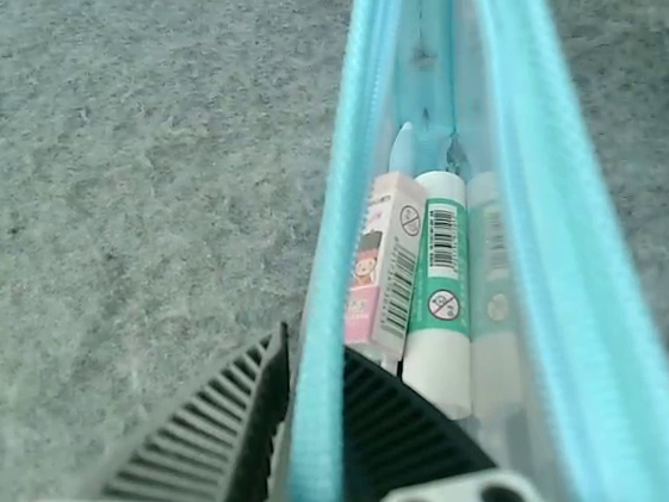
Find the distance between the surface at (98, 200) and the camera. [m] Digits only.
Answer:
0.209
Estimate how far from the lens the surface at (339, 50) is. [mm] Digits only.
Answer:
221
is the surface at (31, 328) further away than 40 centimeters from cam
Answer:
no
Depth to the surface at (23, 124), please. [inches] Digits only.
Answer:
9.0
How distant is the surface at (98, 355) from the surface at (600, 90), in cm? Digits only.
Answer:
20.5
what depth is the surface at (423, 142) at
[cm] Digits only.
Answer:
19.3
